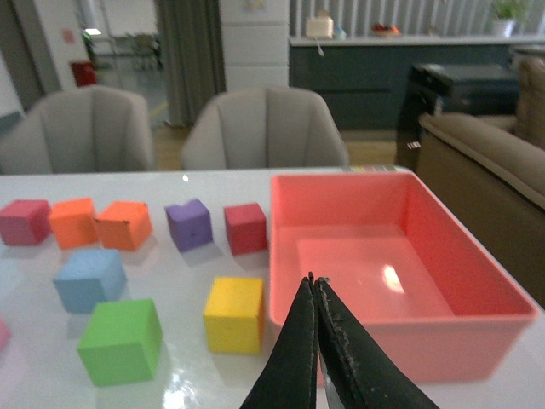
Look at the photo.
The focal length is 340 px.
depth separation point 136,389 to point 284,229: 26.0 centimetres.
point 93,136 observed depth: 106.3 centimetres.
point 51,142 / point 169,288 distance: 86.3 centimetres.
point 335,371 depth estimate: 7.4 centimetres.
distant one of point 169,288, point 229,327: Point 169,288.
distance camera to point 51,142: 107.0 centimetres.
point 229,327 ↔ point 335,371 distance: 31.8 centimetres.
